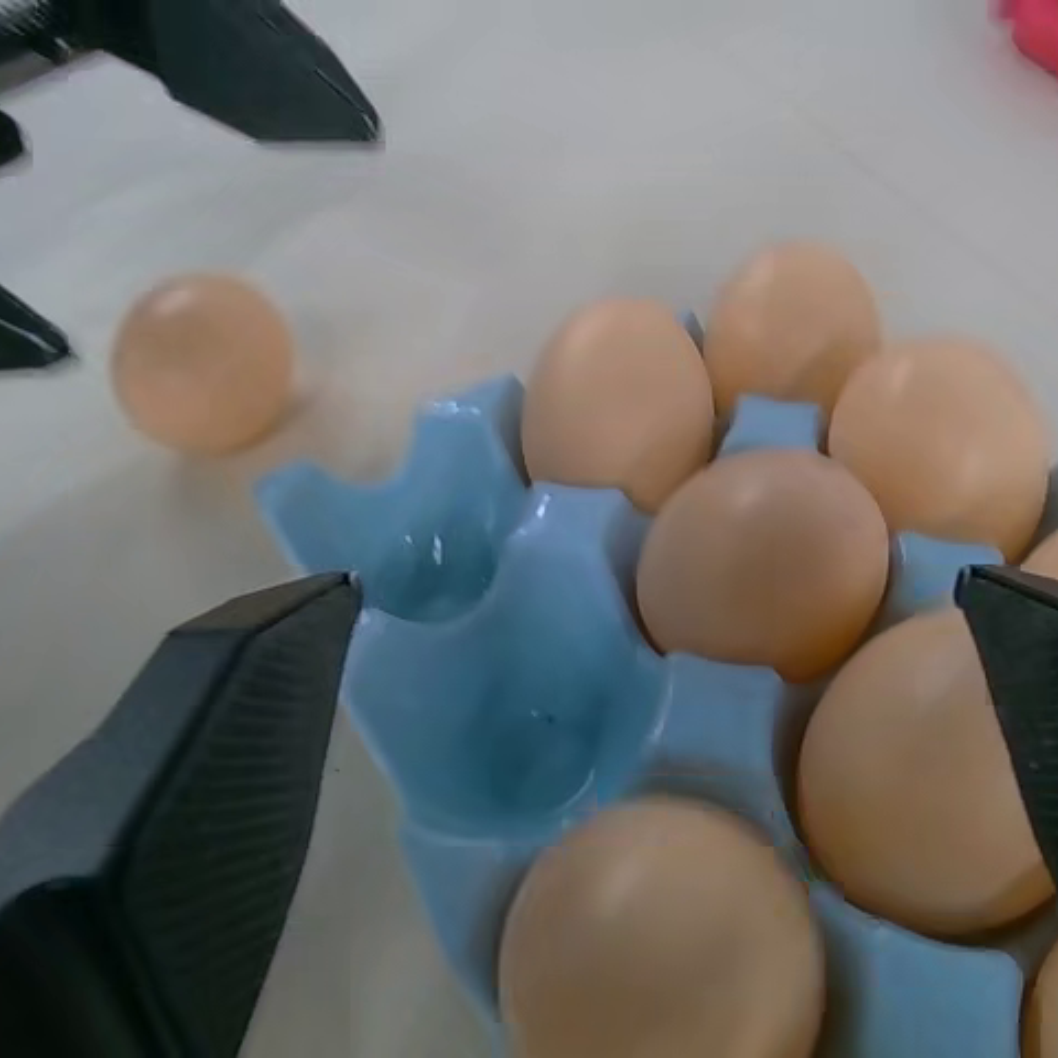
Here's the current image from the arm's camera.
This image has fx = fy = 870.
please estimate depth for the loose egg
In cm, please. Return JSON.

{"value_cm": 20.9}

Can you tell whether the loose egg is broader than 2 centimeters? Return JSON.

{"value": true}

